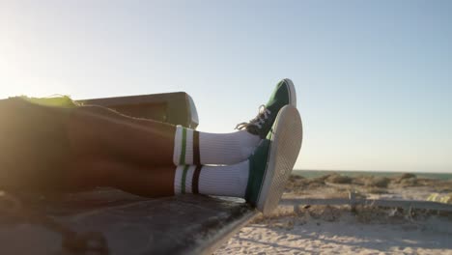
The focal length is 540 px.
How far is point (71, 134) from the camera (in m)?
1.265
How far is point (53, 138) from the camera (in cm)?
124.0
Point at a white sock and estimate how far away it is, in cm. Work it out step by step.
Pixel: (211, 147)
Opposite edges: (174, 148), (258, 143)
Size in pixels = √((258 - 174)² + (148 - 143)²) = 84 px
Physical size ≈ 21.9 cm
Depth = focal length · physical size / size in pixels = 540 · 21.9 / 84 = 140.8 cm
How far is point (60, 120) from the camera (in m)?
1.243
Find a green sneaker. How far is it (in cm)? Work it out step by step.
Pixel: (274, 160)
Opposite edges: (257, 208), (294, 107)
Size in pixels = √((294 - 257)² + (208 - 107)²) = 108 px
Physical size ≈ 26.5 cm
Depth = focal length · physical size / size in pixels = 540 · 26.5 / 108 = 132.5 cm
